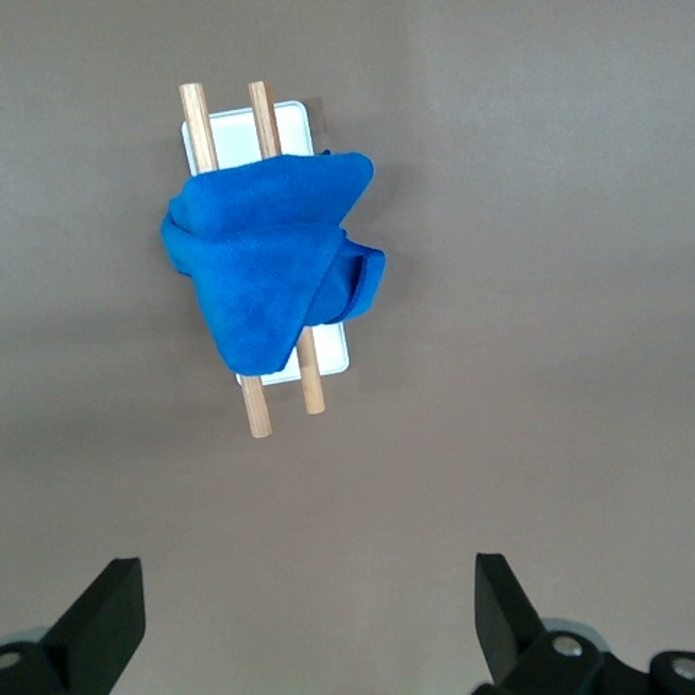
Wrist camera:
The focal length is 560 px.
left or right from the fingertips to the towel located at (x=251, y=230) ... left
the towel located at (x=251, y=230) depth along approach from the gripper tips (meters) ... 0.214
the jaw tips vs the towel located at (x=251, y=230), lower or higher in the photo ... lower
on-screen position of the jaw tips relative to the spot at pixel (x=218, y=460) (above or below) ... below
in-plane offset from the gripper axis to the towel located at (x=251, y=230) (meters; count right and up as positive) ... -0.053, 0.124
